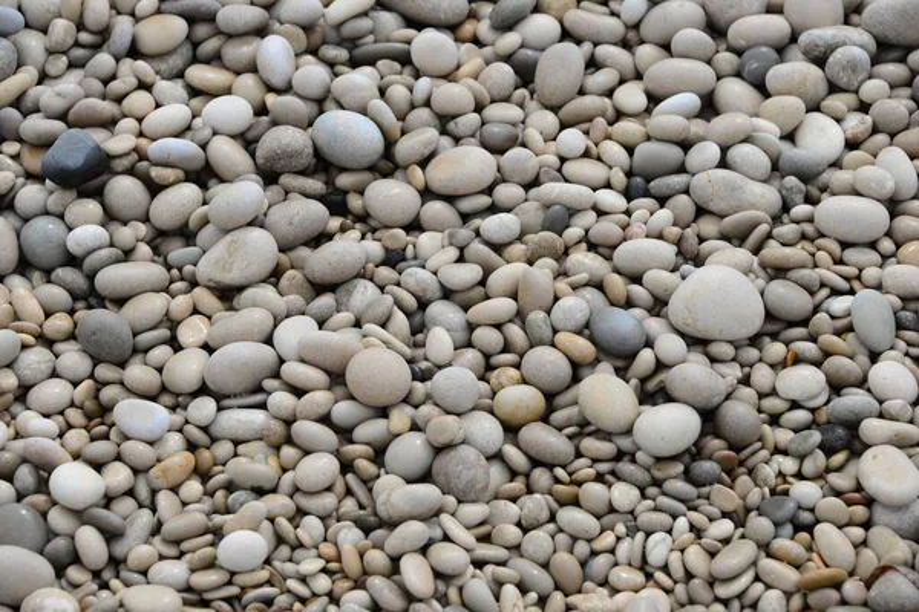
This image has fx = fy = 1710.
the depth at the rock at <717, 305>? 113.6 cm
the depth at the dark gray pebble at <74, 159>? 118.6 cm
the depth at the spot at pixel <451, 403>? 111.6 cm
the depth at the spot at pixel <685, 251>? 118.9 cm
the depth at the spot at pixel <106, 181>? 121.0 cm
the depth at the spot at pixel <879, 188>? 118.7 cm
